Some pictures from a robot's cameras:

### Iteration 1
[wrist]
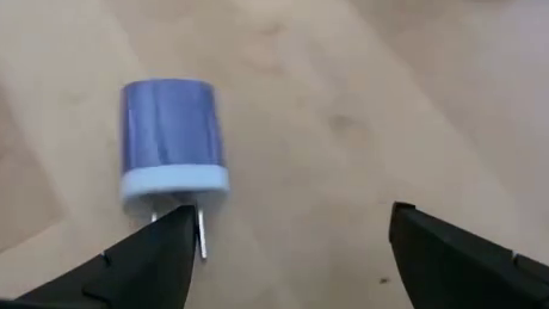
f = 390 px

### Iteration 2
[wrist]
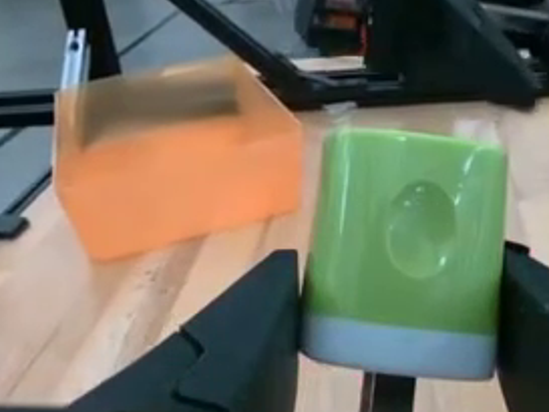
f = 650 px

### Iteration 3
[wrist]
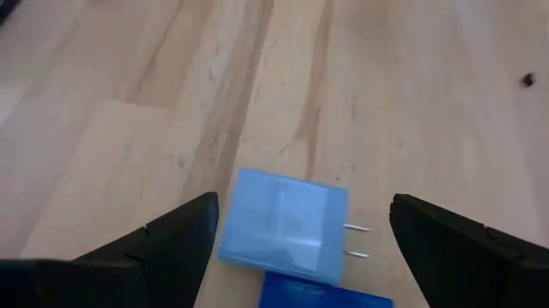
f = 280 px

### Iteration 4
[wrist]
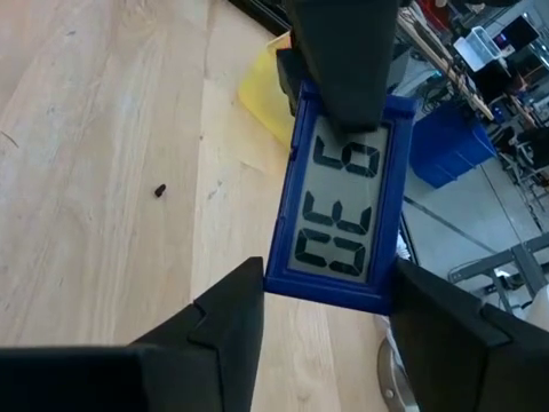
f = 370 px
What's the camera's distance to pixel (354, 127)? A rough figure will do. 96 mm
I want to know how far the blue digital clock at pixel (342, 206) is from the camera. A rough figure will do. 99 mm
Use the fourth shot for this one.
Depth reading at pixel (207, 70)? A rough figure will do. 417 mm
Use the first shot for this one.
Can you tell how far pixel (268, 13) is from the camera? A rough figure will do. 165 mm
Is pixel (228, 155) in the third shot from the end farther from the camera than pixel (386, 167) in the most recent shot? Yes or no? yes
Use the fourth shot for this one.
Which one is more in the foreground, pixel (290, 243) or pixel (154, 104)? pixel (290, 243)
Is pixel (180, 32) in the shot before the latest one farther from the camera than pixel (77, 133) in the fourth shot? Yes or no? no
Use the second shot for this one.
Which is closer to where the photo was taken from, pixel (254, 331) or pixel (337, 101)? pixel (254, 331)
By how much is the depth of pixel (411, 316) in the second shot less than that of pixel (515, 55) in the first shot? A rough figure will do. 91 mm
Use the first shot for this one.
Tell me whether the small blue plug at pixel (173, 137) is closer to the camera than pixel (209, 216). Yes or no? yes
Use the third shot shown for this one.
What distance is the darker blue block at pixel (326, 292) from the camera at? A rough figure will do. 125 mm
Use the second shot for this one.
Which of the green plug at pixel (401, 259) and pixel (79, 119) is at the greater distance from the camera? pixel (79, 119)
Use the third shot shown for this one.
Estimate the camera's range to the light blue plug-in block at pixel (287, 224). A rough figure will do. 123 mm
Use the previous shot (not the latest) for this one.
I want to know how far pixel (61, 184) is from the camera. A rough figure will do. 151 mm
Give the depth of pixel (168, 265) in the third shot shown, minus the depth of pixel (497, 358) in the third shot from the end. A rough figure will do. -26 mm
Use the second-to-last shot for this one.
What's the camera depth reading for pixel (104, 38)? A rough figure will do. 194 mm
